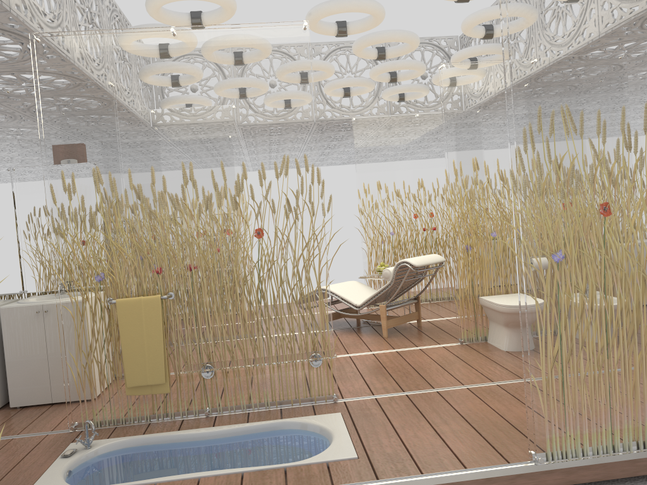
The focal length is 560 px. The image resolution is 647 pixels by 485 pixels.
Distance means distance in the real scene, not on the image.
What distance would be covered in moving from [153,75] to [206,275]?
4.46 ft

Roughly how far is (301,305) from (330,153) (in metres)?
9.72

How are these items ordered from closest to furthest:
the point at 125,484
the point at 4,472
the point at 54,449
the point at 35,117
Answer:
the point at 125,484 < the point at 4,472 < the point at 54,449 < the point at 35,117

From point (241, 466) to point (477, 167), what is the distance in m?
3.42

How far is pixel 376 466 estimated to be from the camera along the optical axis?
2843 mm

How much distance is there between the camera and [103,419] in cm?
371

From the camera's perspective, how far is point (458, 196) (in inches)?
204

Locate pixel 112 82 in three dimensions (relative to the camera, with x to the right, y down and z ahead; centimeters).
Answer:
(-137, -104, 364)

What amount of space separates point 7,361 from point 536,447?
12.5 feet

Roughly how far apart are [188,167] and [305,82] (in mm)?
969

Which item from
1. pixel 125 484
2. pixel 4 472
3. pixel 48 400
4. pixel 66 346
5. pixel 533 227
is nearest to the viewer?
pixel 533 227

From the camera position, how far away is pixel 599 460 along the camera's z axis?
275 centimetres

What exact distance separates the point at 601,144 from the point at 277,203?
198cm

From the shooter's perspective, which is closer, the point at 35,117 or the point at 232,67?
the point at 232,67

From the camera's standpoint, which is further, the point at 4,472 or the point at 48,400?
the point at 48,400

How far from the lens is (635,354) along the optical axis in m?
2.73

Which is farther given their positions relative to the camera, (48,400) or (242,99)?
(48,400)

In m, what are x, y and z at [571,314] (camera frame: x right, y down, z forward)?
(1.19, 0.34, 2.69)

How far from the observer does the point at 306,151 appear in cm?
378

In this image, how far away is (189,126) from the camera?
146 inches

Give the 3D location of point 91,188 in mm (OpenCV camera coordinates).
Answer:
(-1514, -352, 3654)

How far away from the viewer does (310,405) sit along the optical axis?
385 cm

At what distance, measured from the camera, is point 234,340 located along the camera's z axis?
378cm
